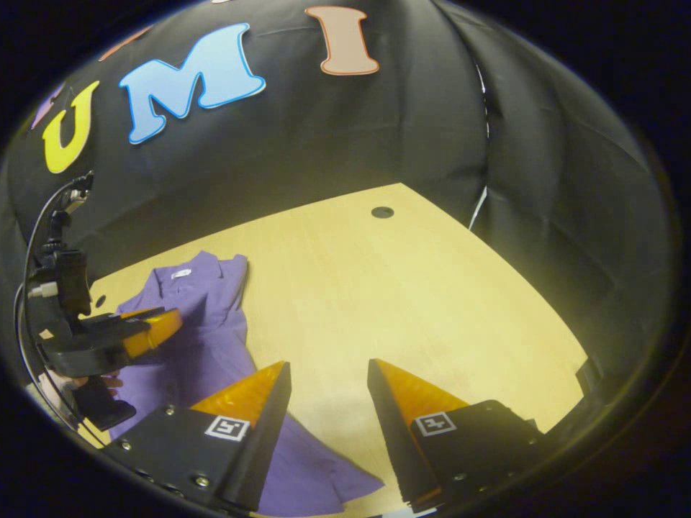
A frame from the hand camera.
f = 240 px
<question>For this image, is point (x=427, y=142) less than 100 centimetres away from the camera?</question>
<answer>yep</answer>
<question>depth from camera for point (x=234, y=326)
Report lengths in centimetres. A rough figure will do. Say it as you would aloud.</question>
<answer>thirty-two centimetres</answer>
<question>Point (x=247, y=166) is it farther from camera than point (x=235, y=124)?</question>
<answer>yep</answer>
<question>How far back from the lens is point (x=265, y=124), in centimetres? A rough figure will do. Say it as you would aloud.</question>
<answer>forty-two centimetres</answer>
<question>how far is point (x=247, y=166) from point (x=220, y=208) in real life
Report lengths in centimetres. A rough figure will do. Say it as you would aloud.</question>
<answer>fifteen centimetres</answer>
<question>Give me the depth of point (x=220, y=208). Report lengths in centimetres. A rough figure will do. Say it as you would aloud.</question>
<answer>fifty-four centimetres</answer>
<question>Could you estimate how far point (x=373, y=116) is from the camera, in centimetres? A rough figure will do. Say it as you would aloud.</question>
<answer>forty-nine centimetres</answer>
